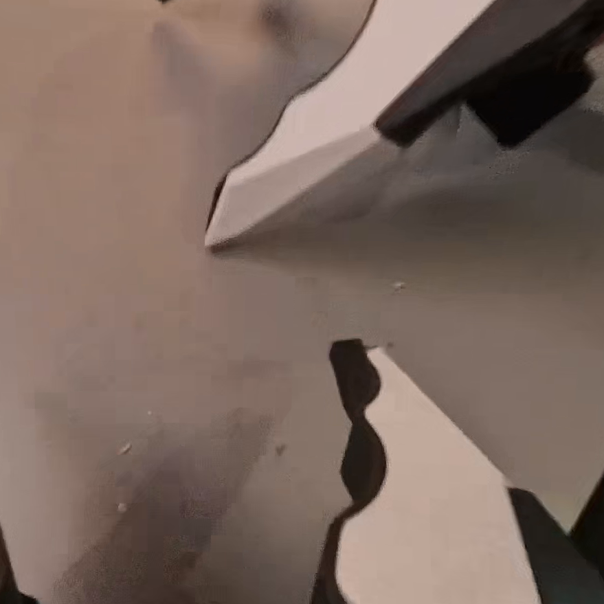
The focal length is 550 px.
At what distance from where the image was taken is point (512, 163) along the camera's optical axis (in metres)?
0.220

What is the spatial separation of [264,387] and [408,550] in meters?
0.097

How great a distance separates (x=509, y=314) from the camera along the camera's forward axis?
19.7 cm

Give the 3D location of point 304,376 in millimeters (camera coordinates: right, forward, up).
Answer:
(-1, 174, -24)

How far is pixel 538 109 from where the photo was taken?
7.22 inches

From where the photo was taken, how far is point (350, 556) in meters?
0.074

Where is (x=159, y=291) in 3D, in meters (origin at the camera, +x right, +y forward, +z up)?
(-0.046, 0.175, 0.003)

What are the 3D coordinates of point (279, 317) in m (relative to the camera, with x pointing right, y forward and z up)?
(-0.009, 0.180, -0.006)

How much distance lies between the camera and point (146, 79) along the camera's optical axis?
0.673 ft

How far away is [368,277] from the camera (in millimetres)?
192

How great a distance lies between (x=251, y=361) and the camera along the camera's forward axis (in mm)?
172

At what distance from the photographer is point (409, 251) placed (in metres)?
0.199

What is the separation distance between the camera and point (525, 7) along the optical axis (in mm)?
126
